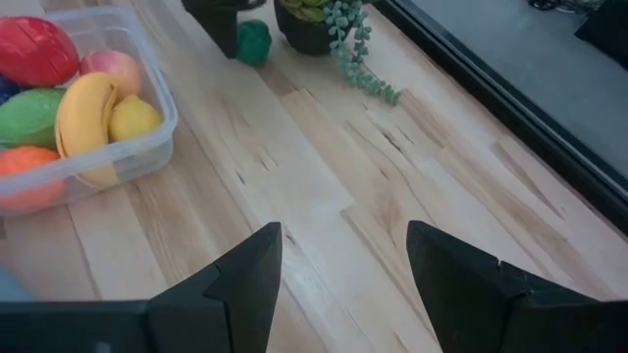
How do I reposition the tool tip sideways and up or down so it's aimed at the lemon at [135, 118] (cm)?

Move 16.5 cm to the left and 0.9 cm up to align with the lemon at [135, 118].

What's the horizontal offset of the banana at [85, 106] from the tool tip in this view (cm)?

Just about 19.2 cm to the left.

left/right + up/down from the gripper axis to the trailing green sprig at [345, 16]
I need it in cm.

You'd go 2.3 cm to the right and 10.1 cm up.

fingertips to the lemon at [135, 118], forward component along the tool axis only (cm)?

Estimated 17.6 cm.

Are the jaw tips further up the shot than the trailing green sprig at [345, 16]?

No.

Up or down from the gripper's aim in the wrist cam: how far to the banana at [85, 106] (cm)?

2.2 cm up.

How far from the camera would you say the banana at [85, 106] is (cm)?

About 24.8 cm from the camera.

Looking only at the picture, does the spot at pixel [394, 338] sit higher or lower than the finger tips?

The spot at pixel [394, 338] is lower in the picture.

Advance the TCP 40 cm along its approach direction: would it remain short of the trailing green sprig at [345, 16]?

no

